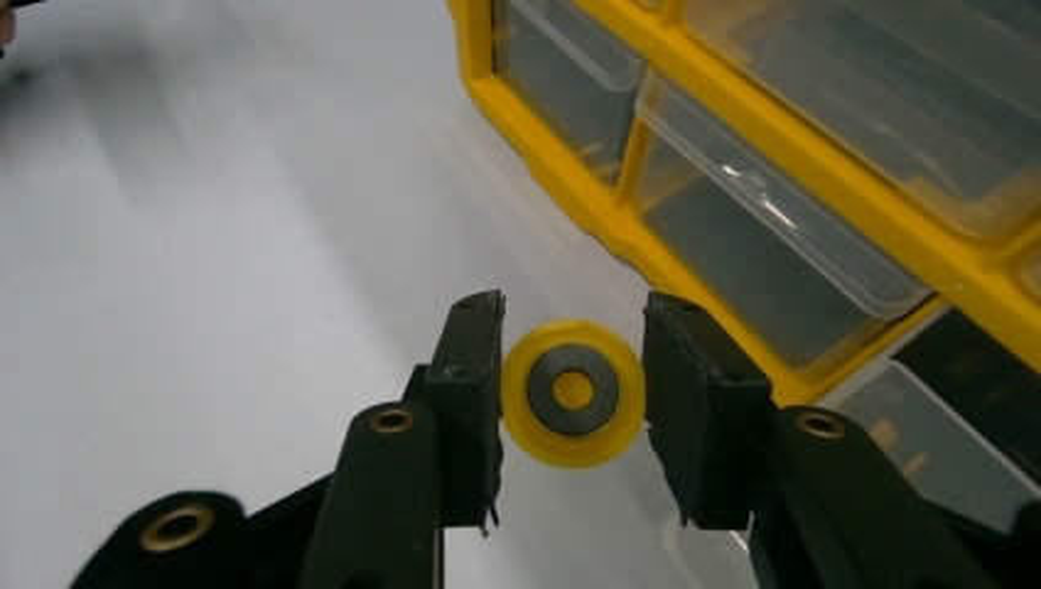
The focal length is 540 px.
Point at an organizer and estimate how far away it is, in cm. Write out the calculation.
Pixel: (808, 283)
Opposite edges: (647, 156), (869, 335)
Span in the image = √((869 - 647)² + (335 - 156)²) = 285 px
Physical span ≈ 11.0 cm
Depth = focal length × physical span / span in the image = 540 × 11.0 / 285 = 20.8 cm
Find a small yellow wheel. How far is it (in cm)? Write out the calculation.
Pixel: (573, 369)
Opposite edges: (573, 320), (573, 467)
Span in the image = 467 - 320 = 147 px
Physical span ≈ 2.4 cm
Depth = focal length × physical span / span in the image = 540 × 2.4 / 147 = 8.8 cm
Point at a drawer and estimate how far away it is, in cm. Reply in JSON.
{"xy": [548, 69], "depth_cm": 26.7}
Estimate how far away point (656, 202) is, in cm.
24.4
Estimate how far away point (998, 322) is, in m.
0.14
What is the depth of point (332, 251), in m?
0.28
